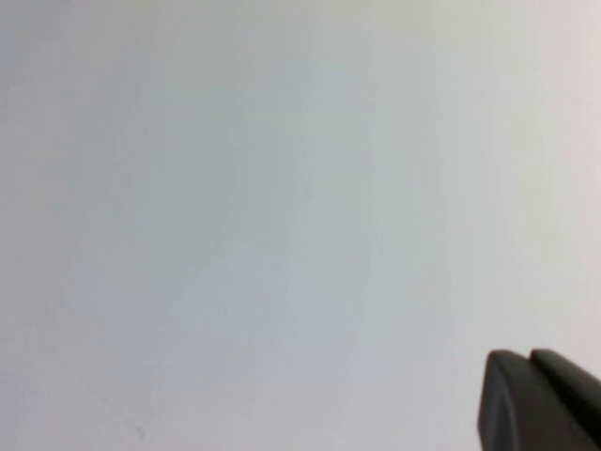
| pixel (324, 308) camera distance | 58.6 centimetres |
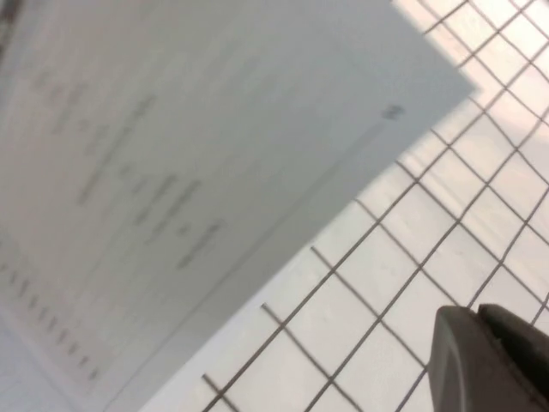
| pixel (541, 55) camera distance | 50.4 centimetres |
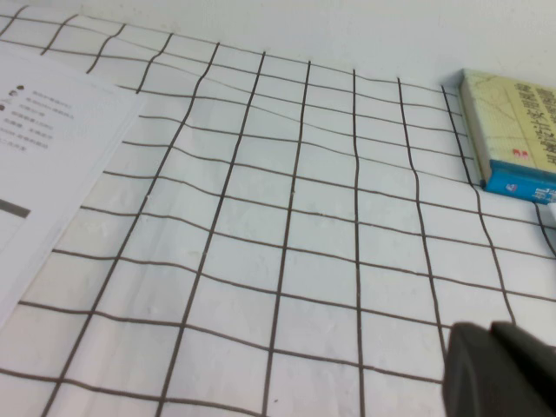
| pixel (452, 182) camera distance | 43.2 centimetres |
